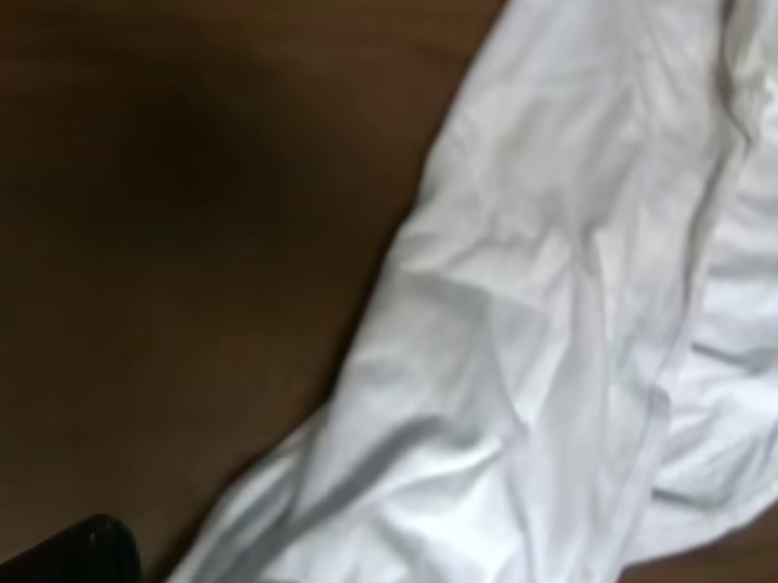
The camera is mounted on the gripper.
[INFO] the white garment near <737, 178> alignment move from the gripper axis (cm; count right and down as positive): [+13.4, +4.9]
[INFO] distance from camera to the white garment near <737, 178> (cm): 38.9
